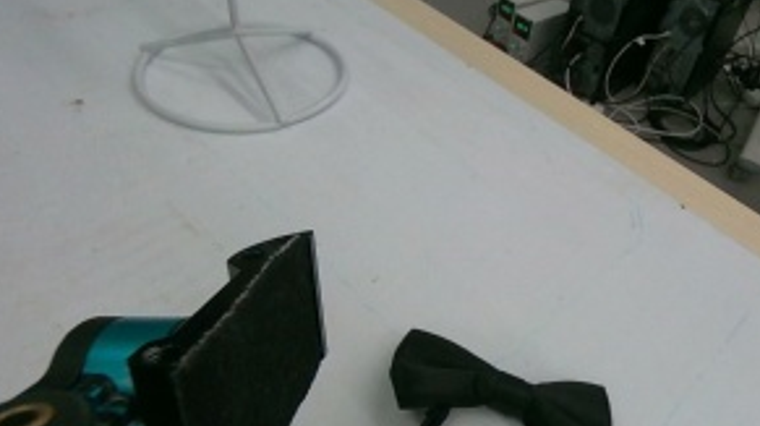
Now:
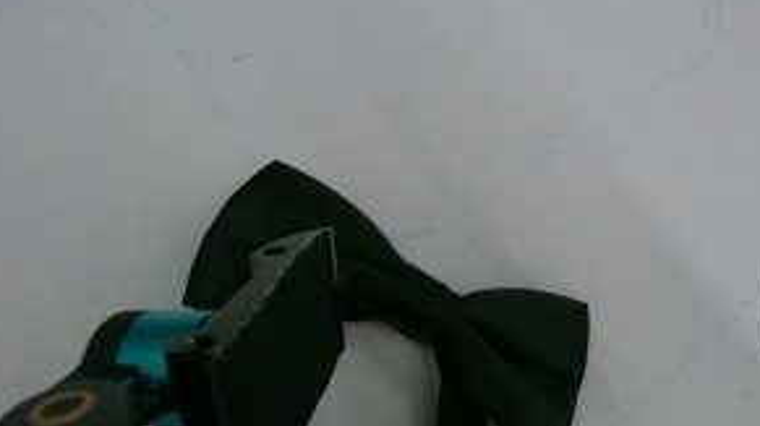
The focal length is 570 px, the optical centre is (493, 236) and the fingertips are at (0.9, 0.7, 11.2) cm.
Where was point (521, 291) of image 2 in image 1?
[565, 382]
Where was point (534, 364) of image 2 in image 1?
[581, 420]
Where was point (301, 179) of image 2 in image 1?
[434, 333]
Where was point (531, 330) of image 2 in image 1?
[575, 402]
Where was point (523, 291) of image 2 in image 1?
[566, 382]
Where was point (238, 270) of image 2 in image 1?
[409, 382]
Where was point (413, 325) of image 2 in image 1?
[511, 404]
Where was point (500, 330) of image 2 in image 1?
[558, 402]
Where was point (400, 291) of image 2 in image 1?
[501, 384]
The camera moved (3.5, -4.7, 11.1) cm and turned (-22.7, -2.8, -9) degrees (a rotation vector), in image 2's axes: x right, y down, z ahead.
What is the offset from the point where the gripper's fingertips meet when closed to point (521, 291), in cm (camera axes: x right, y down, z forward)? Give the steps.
Same point in image 1: (565, 382)
Lens distortion: small
Without the rotation = (565, 382) rotated by (22.7, 2.8, 9) degrees = (586, 165)
Disparity in y = 165 − 291 = -126 px
Pixels from centre = 165 − 236 = -71 px
Depth = (focal length × move down − pixels from centre × move ahead) ÷ disparity = (570 × (-4.7) − (-71) × 11.1) ÷ (-126) = (-2679 − (-788.1)) ÷ (-126) = -1890.9 ÷ (-126) = 15.0 cm
Right of the camera = (x − centre x) × depth ÷ focal length = (521 − 493) × 15.0 ÷ 570 = 0.7 cm
Down from the camera = (y − centre y) × depth ÷ focal length = (291 − 236) × 15.0 ÷ 570 = 1.4 cm
Offset = (right, down, depth) − fingertips = (0.7, 1.4, 15.0) − (0.9, 0.7, 11.2) = (-0.2, 0.7, 3.8) cm
Is that point where the fingertips would close? no
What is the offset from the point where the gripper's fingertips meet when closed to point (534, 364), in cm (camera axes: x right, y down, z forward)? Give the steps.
Same point in image 1: (581, 420)
Lens distortion: small
Without the rotation = (581, 420) rotated by (22.7, 2.8, 9) degrees = (594, 202)
Disparity in y = 202 − 364 = -162 px
Pixels from centre = 202 − 236 = -34 px
Depth = (focal length × move down − pixels from centre × move ahead) ÷ disparity = (570 × (-4.7) − (-34) × 11.1) ÷ (-162) = (-2679 − (-377.4)) ÷ (-162) = -2301.6 ÷ (-162) = 14.2 cm
Right of the camera = (x − centre x) × depth ÷ focal length = (534 − 493) × 14.2 ÷ 570 = 1.0 cm
Down from the camera = (y − centre y) × depth ÷ focal length = (364 − 236) × 14.2 ÷ 570 = 3.2 cm
Offset = (right, down, depth) − fingertips = (1.0, 3.2, 14.2) − (0.9, 0.7, 11.2) = (0.1, 2.5, 3.0) cm
Is that point where the fingertips would close? no
